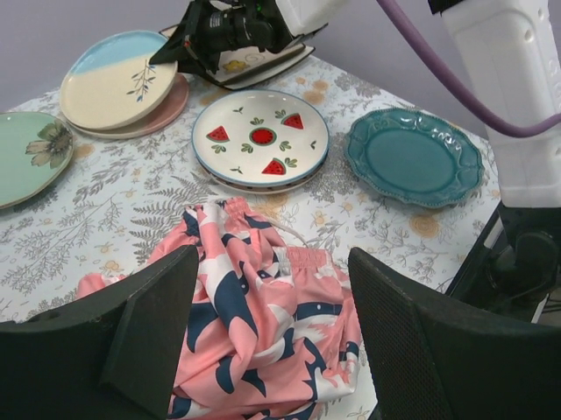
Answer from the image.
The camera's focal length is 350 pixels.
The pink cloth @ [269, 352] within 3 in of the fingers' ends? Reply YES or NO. NO
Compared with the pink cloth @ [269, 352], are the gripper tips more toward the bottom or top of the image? top
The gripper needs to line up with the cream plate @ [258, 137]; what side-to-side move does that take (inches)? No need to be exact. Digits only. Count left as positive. +1
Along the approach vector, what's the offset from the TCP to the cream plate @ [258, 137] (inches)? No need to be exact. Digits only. 14
